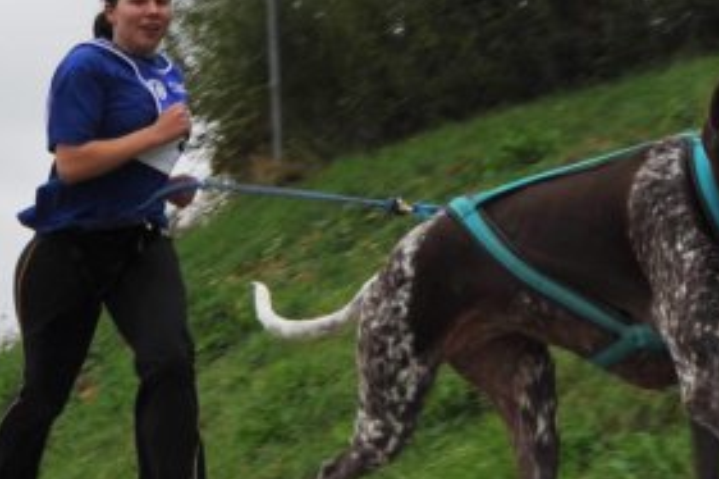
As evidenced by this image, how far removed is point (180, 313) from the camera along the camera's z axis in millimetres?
6066

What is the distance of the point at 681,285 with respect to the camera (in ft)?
14.4

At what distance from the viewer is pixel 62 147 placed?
227 inches

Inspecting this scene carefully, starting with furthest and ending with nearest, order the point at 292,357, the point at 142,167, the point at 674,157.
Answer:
the point at 292,357 > the point at 142,167 > the point at 674,157

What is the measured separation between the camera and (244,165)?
18724mm

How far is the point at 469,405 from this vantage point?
28.3 feet

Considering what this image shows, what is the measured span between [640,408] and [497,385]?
2717 millimetres

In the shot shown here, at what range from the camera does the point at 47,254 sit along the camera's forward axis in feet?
19.7

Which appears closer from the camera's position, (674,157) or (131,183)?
(674,157)

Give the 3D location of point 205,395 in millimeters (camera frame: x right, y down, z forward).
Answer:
(-1008, 1031, 11125)

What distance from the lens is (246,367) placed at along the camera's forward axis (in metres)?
11.3

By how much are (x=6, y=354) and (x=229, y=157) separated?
4.05m

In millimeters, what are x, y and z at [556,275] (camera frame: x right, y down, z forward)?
(564, 104, 4706)

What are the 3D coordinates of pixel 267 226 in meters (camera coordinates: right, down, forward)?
(-0.82, -0.12, 15.04)

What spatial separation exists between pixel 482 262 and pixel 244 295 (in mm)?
8420

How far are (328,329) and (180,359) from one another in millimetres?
664

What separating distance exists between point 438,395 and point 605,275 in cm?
423

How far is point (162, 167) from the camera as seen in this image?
19.6ft

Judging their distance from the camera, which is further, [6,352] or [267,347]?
[6,352]

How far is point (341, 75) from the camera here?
1752cm

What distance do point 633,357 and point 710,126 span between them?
0.73 metres

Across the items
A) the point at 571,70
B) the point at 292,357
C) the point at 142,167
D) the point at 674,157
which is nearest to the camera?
the point at 674,157

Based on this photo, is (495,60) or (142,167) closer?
(142,167)
